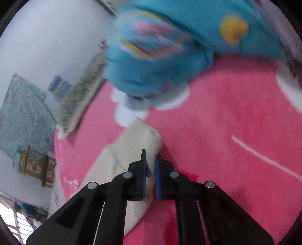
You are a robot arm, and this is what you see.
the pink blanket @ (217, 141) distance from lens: 0.119 m
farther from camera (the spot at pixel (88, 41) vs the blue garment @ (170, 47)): the spot at pixel (88, 41)
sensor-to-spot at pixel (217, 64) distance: 0.171 m
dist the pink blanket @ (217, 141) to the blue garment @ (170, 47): 0.136 m
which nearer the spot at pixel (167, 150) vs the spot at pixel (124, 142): the spot at pixel (167, 150)
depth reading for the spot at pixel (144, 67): 0.152 m
